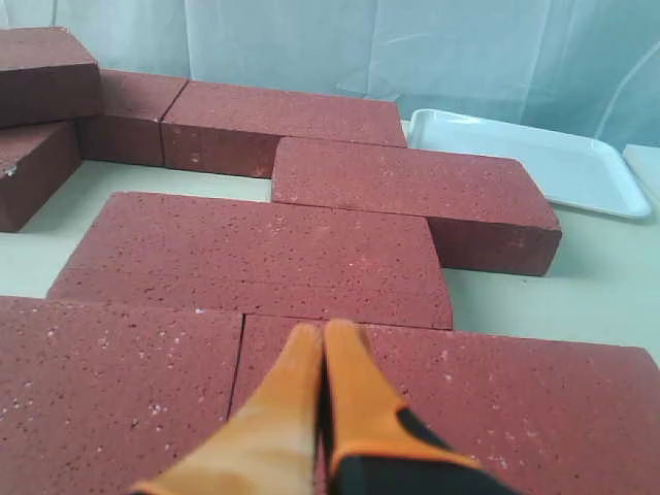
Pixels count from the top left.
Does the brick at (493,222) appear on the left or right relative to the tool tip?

Right.

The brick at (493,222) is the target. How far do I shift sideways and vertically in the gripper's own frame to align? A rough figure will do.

0.13 meters right / 0.07 meters down.

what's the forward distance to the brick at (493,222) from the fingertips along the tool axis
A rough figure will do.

0.27 meters.

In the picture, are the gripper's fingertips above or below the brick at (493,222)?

Below.

